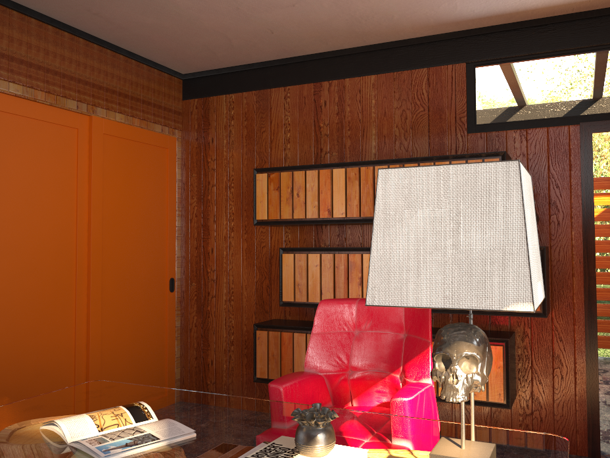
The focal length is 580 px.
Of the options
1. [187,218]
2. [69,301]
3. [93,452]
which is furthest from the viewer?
[187,218]

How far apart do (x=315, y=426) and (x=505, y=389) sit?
7.20 feet

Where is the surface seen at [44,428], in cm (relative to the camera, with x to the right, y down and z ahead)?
(-82, 62, 185)

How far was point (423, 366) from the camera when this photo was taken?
2489 mm

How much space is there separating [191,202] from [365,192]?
158 centimetres

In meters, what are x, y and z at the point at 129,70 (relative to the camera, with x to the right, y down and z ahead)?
(-1.23, -1.11, 4.09)

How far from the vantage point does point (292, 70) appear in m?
4.21

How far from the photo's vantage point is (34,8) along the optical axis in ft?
11.0

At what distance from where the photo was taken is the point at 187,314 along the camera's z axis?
4.56 meters

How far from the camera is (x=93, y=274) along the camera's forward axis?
12.4 feet

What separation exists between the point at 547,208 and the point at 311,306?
1.57 meters

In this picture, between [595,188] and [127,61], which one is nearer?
[127,61]

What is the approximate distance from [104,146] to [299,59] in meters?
1.48

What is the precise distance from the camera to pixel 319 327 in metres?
2.76

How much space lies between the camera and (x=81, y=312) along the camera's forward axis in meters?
3.74

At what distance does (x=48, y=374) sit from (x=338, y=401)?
6.06ft

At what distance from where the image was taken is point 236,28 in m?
3.65

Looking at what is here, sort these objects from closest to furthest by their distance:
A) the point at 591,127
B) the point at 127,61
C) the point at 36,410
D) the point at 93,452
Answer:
the point at 93,452, the point at 36,410, the point at 591,127, the point at 127,61

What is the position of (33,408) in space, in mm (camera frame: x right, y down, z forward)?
(-973, 643, 2111)

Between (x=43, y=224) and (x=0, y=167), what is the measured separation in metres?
0.42

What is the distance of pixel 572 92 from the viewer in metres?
3.43

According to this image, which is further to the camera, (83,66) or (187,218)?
(187,218)
